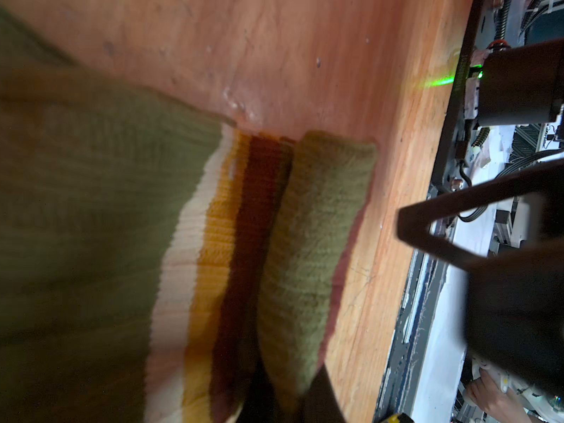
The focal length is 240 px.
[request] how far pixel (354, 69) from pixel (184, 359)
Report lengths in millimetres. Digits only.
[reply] 126
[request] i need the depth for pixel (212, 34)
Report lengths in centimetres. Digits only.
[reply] 6.6
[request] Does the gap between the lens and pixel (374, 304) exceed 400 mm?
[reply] no
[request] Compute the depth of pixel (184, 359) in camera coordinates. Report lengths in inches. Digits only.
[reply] 2.9
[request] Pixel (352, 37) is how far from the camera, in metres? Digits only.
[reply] 0.104
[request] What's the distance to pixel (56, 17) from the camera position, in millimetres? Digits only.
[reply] 46
